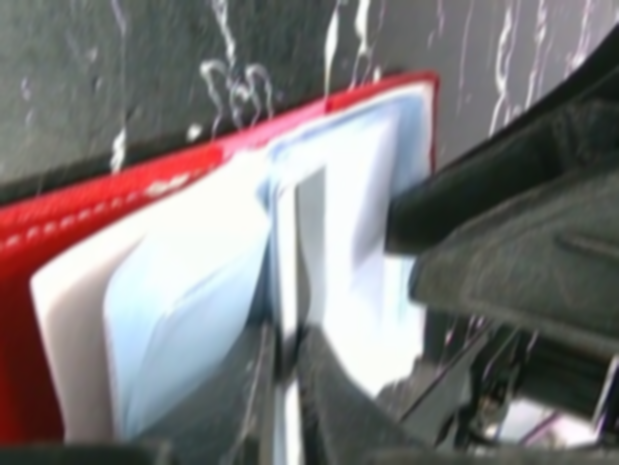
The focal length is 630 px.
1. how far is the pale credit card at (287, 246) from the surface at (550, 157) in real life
3.2 in
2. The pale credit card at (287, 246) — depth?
5.4 in
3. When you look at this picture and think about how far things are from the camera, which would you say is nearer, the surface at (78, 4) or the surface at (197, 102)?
The surface at (78, 4)
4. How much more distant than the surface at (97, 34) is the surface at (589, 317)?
2.5 in
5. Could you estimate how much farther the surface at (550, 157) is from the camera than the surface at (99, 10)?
3.2 in
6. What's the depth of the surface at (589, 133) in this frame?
6.8 in
